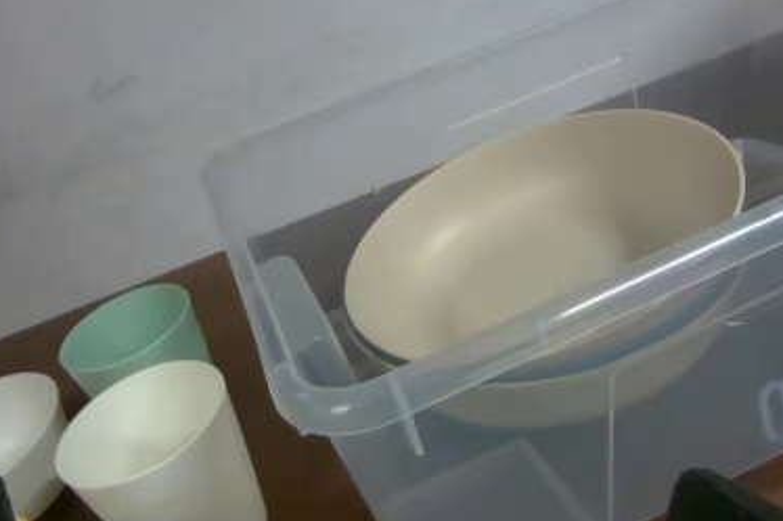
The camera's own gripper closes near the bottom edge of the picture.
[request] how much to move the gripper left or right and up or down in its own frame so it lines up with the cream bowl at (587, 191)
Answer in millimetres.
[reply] Right by 144 mm; down by 67 mm
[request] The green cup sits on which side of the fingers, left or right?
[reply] Left
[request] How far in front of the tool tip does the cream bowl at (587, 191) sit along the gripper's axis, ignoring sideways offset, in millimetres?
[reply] 321 mm
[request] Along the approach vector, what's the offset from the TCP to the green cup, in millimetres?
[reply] 279 mm
